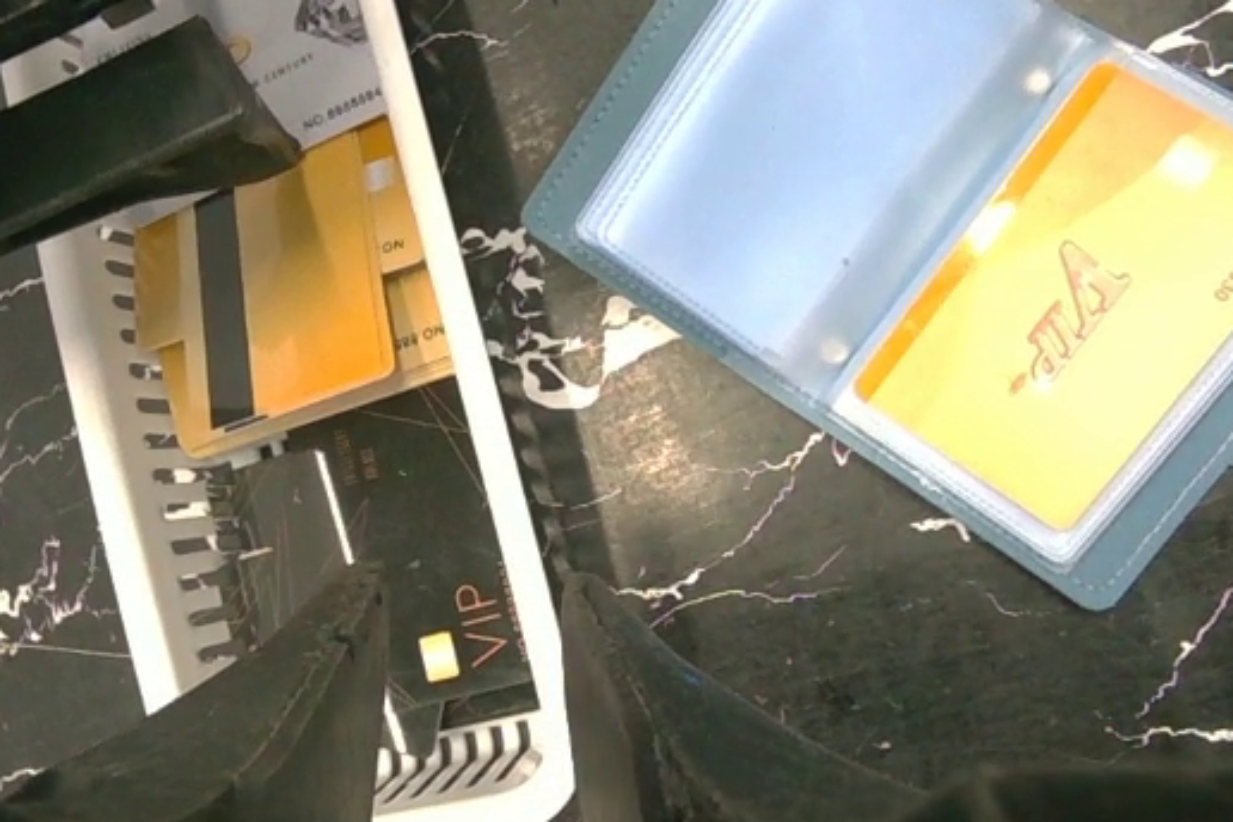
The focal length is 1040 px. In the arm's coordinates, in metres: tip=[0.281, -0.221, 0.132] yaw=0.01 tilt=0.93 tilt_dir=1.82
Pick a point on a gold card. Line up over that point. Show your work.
Gold card: at (1141, 232)
Going straight down, the gripper lands at: (617, 550)
Gap right in the image ≈ 0.113 m
Gap up in the image ≈ 0.069 m
Image right, in the arm's axes = (cos(yaw), sin(yaw)) = (cos(0.01), sin(0.01)) = (1.000, 0.010)
Image up, in the arm's axes = (-sin(yaw), cos(yaw)) = (-0.010, 1.000)
Move = gap right · image right + gap up · image up = 0.113 · (1.000, 0.010) + 0.069 · (-0.010, 1.000) = (0.112, 0.070) m
Goal = tip + move = (0.281, -0.221) + (0.112, 0.070) = (0.393, -0.151) m
Length of the move = √(0.112² + 0.070²) = 0.132 m
Lined up before the move (within 0.02 m)? 0.132 ≥ 0.02, so no
